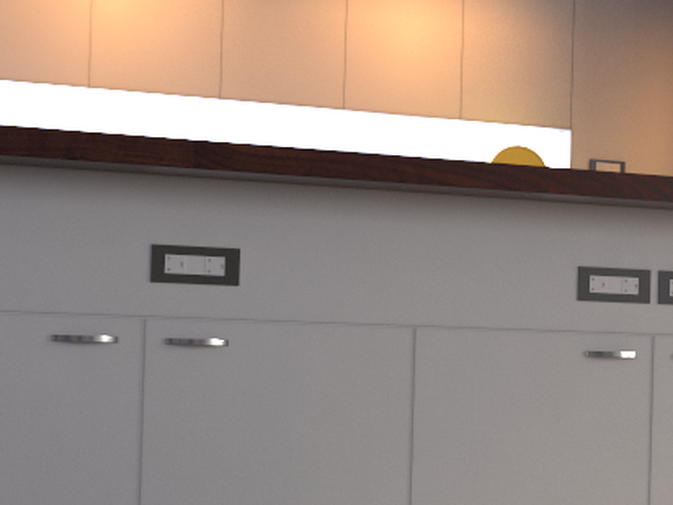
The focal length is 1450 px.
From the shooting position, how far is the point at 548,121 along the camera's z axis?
5.84 meters

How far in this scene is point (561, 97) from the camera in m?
5.86

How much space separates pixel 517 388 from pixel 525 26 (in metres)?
3.28

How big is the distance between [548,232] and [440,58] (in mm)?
2956

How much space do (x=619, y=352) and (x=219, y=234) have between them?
84 cm

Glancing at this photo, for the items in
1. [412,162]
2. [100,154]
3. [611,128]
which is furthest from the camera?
[611,128]

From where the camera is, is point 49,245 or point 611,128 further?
point 611,128

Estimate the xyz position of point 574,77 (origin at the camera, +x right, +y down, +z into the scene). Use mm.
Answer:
(958, -702, 5889)

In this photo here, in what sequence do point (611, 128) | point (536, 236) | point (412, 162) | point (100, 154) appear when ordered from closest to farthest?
1. point (100, 154)
2. point (412, 162)
3. point (536, 236)
4. point (611, 128)

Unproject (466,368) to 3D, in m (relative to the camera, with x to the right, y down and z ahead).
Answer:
(0.25, 0.22, 2.76)

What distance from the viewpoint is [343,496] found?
266cm

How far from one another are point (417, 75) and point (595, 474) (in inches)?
120

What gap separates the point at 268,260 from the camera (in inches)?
104

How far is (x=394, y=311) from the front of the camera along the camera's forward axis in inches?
107

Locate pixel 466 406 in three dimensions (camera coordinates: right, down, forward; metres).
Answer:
(0.25, 0.29, 2.75)

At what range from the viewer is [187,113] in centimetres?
559

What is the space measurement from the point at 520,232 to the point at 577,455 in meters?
0.45

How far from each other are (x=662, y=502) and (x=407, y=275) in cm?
71

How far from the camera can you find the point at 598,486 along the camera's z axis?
284cm

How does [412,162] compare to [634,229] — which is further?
[634,229]

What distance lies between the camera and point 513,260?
2803mm

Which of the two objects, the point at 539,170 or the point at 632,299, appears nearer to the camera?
the point at 539,170

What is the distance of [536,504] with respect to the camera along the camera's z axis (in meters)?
2.79
